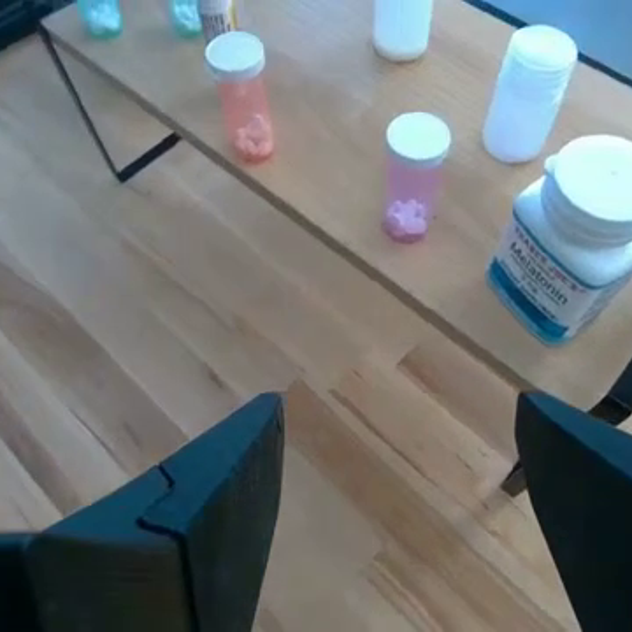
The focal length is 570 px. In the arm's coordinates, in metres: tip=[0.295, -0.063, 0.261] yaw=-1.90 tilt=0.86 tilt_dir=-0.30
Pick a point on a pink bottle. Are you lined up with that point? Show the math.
Pink bottle: at (413, 172)
Going straight down, the gripper lands at: (389, 564)
Error right in the picture ≈ 0.010 m
Error up in the picture ≈ 0.130 m
Picture right, in the arm's axes = (cos(yaw), sin(yaw)) = (cos(-1.90), sin(-1.90)) = (-0.323, -0.946)
Picture up, in the arm's axes = (-sin(yaw), cos(yaw)) = (0.946, -0.323)
Move = error right · picture right + error up · picture up = 0.010 · (-0.323, -0.946) + 0.130 · (0.946, -0.323) = (0.120, -0.051) m
New position = tip + move = (0.295, -0.063) + (0.120, -0.051) = (0.415, -0.114) m
Length of the move = √(0.120² + (-0.051)²) = 0.130 m
Lined up (within 0.02 m)? 0.130 ≥ 0.02, so no
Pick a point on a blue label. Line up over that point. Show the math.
Blue label: at (552, 287)
Going straight down, the gripper lands at: (389, 564)
Error right in the picture ≈ 0.064 m
Error up in the picture ≈ 0.083 m
Picture right, in the arm's axes = (cos(yaw), sin(yaw)) = (cos(-1.90), sin(-1.90)) = (-0.323, -0.946)
Picture up, in the arm's axes = (-sin(yaw), cos(yaw)) = (0.946, -0.323)
Move = error right · picture right + error up · picture up = 0.064 · (-0.323, -0.946) + 0.083 · (0.946, -0.323) = (0.058, -0.087) m
New position = tip + move = (0.295, -0.063) + (0.058, -0.087) = (0.353, -0.150) m
Length of the move = √(0.058² + (-0.087)²) = 0.105 m
Already lined up (within 0.02 m)? 0.105 ≥ 0.02, so no
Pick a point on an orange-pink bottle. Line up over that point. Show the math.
Orange-pink bottle: at (237, 92)
Going straight down, the gripper lands at: (389, 564)
Error right in the picture ≈ -0.068 m
Error up in the picture ≈ 0.184 m
Picture right, in the arm's axes = (cos(yaw), sin(yaw)) = (cos(-1.90), sin(-1.90)) = (-0.323, -0.946)
Picture up, in the arm's axes = (-sin(yaw), cos(yaw)) = (0.946, -0.323)
Move = error right · picture right + error up · picture up = -0.068 · (-0.323, -0.946) + 0.184 · (0.946, -0.323) = (0.196, 0.005) m
New position = tip + move = (0.295, -0.063) + (0.196, 0.005) = (0.491, -0.058) m
Length of the move = √(0.196² + 0.005²) = 0.196 m
Already lined up (within 0.02 m)? 0.196 ≥ 0.02, so no
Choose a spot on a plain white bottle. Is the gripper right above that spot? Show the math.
Plain white bottle: at (529, 92)
Going straight down, the gripper lands at: (389, 564)
Error right in the picture ≈ 0.069 m
Error up in the picture ≈ 0.185 m
Picture right, in the arm's axes = (cos(yaw), sin(yaw)) = (cos(-1.90), sin(-1.90)) = (-0.323, -0.946)
Picture up, in the arm's axes = (-sin(yaw), cos(yaw)) = (0.946, -0.323)
Move = error right · picture right + error up · picture up = 0.069 · (-0.323, -0.946) + 0.185 · (0.946, -0.323) = (0.153, -0.125) m
New position = tip + move = (0.295, -0.063) + (0.153, -0.125) = (0.448, -0.188) m
Length of the move = √(0.153² + (-0.125)²) = 0.198 m
Lined up (within 0.02 m)? 0.198 ≥ 0.02, so no
